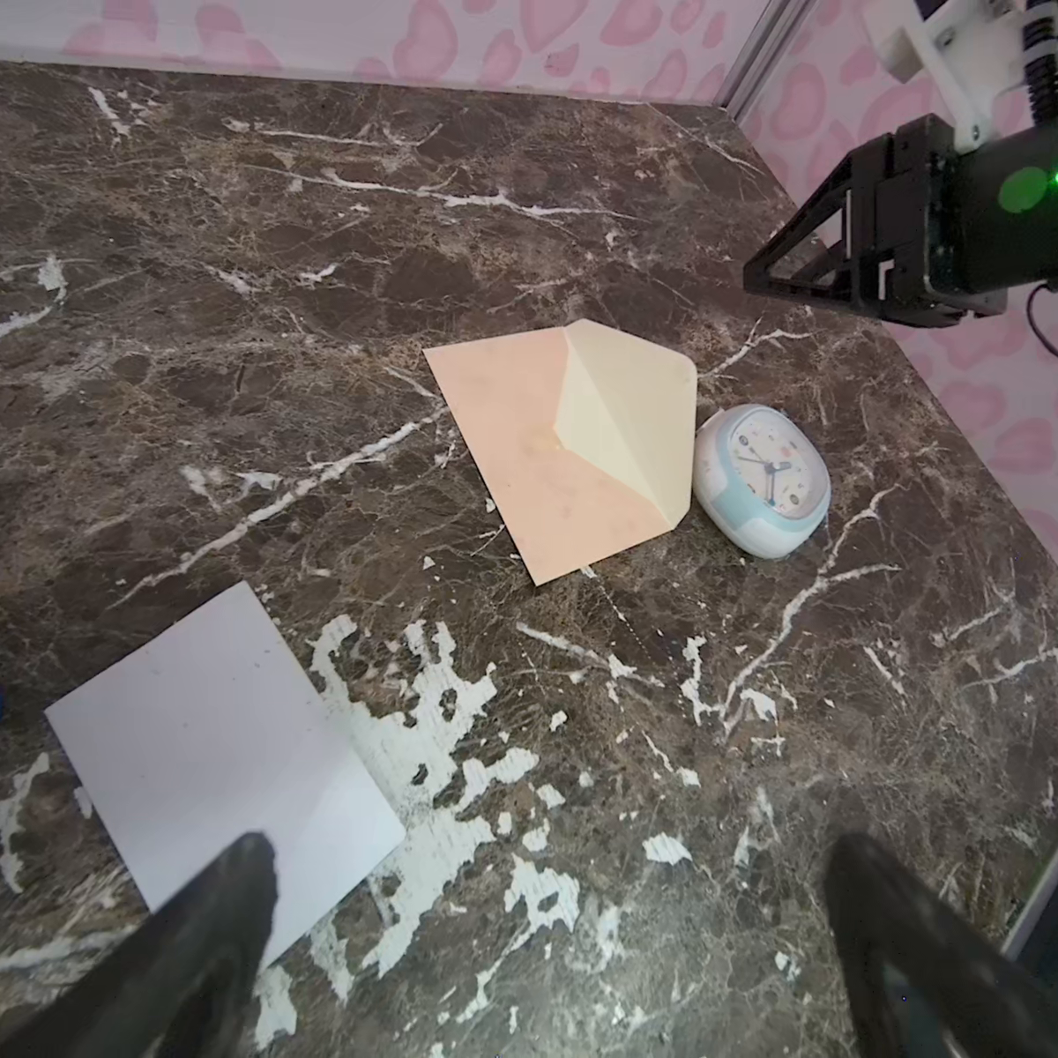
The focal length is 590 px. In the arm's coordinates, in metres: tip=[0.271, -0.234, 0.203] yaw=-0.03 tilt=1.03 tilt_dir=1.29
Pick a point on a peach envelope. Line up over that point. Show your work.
Peach envelope: at (542, 460)
Going straight down, the gripper lands at: (368, 882)
Offset right in the image ≈ 0.077 m
Offset up in the image ≈ 0.217 m
Image right, in the arm's axes = (cos(yaw), sin(yaw)) = (cos(-0.03), sin(-0.03)) = (1.000, -0.030)
Image up, in the arm's axes = (-sin(yaw), cos(yaw)) = (0.030, 1.000)
Move = offset right × image right + offset up × image up = 0.077 × (1.000, -0.030) + 0.217 × (0.030, 1.000) = (0.084, 0.215) m
New position = tip + move = (0.271, -0.234) + (0.084, 0.215) = (0.355, -0.019) m
Distance to move = √(0.084² + 0.215²) = 0.231 m
Already lined up (within 0.02 m)? 0.231 ≥ 0.02, so no
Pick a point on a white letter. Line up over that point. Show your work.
White letter: at (220, 725)
Going straight down, the gripper lands at: (368, 882)
Offset right in the image ≈ -0.068 m
Offset up in the image ≈ 0.053 m
Image right, in the arm's axes = (cos(yaw), sin(yaw)) = (cos(-0.03), sin(-0.03)) = (1.000, -0.030)
Image up, in the arm's axes = (-sin(yaw), cos(yaw)) = (0.030, 1.000)
Move = offset right × image right + offset up × image up = -0.068 × (1.000, -0.030) + 0.053 × (0.030, 1.000) = (-0.066, 0.055) m
New position = tip + move = (0.271, -0.234) + (-0.066, 0.055) = (0.205, -0.179) m
Distance to move = √((-0.066)² + 0.055²) = 0.086 m
Already lined up (within 0.02 m)? 0.086 ≥ 0.02, so no
